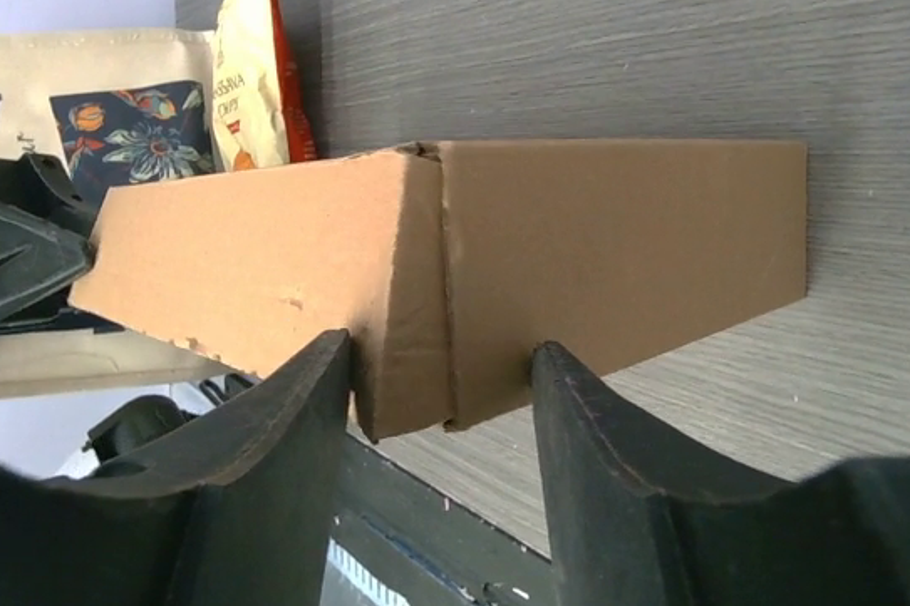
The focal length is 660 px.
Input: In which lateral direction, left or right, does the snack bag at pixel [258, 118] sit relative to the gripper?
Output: Left.
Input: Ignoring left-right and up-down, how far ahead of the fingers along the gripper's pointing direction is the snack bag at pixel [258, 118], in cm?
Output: 31.2 centimetres.
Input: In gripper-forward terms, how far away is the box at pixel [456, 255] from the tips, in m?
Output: 0.005 metres.
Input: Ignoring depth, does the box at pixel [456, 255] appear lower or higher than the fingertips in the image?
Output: Higher.
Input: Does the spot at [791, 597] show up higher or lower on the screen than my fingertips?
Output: Lower.
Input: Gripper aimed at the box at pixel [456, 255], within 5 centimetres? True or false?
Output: True.
